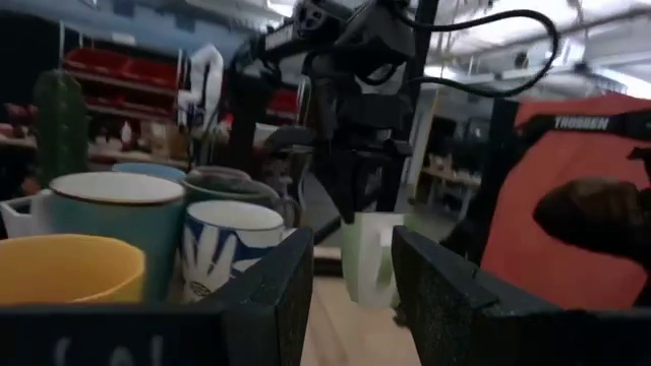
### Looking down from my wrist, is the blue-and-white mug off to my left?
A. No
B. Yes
B

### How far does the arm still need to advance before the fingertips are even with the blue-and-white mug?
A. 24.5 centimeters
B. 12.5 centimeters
B

